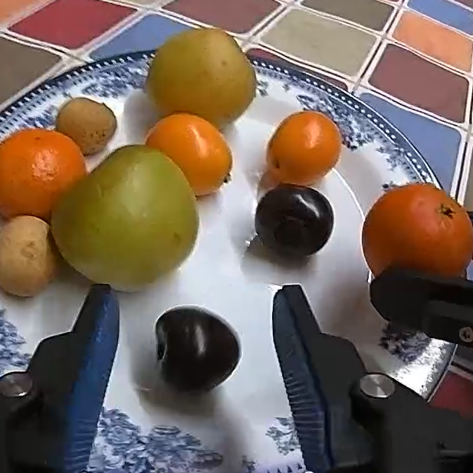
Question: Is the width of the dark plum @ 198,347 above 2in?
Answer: No

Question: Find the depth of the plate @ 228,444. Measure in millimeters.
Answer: 125mm

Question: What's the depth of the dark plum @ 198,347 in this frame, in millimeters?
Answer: 132mm

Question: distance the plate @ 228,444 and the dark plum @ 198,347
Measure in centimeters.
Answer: 3.2cm

